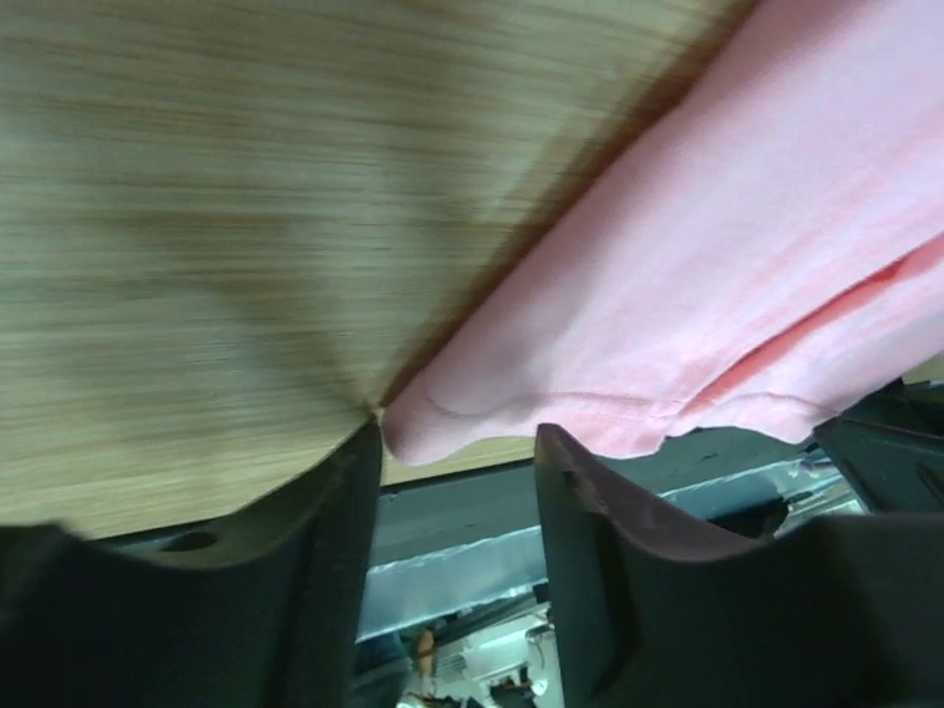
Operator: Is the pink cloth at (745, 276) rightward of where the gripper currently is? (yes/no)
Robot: yes
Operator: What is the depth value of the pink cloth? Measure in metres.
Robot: 0.128
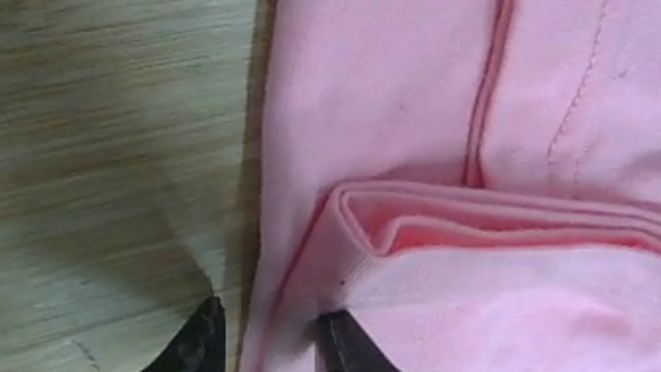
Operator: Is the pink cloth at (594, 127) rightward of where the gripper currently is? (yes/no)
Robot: yes
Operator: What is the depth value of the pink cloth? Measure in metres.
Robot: 0.149
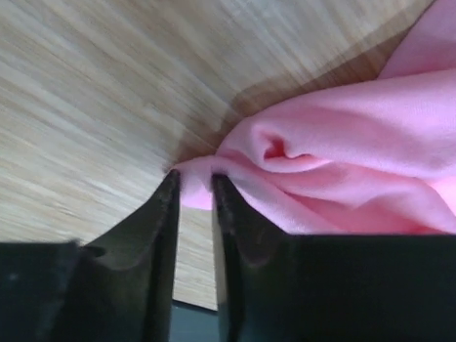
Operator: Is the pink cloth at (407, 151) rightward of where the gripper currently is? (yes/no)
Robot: yes
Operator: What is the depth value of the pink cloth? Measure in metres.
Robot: 0.128
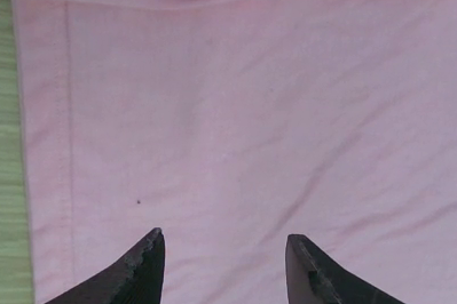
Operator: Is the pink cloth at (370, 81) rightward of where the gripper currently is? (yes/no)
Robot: yes
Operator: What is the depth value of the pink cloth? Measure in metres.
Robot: 0.275
